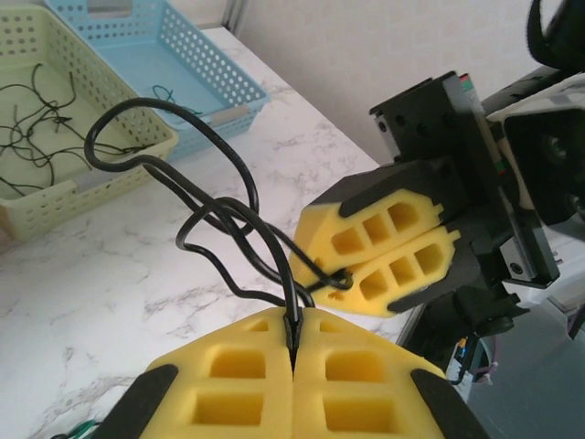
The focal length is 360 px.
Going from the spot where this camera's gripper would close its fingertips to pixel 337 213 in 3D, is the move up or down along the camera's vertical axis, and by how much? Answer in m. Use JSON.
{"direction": "up", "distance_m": 0.032}

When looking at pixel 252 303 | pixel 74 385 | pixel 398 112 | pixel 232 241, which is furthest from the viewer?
pixel 232 241

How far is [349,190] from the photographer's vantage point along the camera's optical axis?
143 millimetres

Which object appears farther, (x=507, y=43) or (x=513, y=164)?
(x=507, y=43)

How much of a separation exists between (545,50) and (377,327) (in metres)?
0.43

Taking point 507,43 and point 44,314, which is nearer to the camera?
point 44,314

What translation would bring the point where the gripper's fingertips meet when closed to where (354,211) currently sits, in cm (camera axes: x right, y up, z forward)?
(2.2, 3.2, 3.8)

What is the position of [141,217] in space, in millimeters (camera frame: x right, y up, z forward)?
(-194, 2, 462)

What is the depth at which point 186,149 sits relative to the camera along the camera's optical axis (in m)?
0.53

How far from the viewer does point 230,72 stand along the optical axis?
2.037ft

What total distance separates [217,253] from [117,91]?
261 millimetres

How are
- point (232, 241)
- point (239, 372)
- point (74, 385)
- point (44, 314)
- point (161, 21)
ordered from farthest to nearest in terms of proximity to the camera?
point (161, 21) → point (232, 241) → point (44, 314) → point (74, 385) → point (239, 372)

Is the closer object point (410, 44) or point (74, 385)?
point (74, 385)

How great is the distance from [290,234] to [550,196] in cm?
43.8

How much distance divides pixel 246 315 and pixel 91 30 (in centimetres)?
52.1

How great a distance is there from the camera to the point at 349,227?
134 millimetres

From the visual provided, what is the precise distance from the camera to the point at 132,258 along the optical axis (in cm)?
42.5

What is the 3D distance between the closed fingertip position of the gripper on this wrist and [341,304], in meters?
0.05

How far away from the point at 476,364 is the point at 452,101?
54.4 centimetres

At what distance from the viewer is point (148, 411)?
53 mm

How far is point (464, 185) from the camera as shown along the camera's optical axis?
0.470ft

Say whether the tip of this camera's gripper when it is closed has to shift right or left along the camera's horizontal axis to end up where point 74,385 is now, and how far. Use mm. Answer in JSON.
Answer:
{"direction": "left", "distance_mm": 204}

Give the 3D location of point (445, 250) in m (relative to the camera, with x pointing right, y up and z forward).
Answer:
(0.060, -0.012, 0.138)

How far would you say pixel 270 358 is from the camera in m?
0.07

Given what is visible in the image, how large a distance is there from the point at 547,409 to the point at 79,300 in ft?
2.30

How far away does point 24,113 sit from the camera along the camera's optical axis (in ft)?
1.54

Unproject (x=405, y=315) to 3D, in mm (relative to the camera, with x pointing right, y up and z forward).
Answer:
(179, -151, 555)
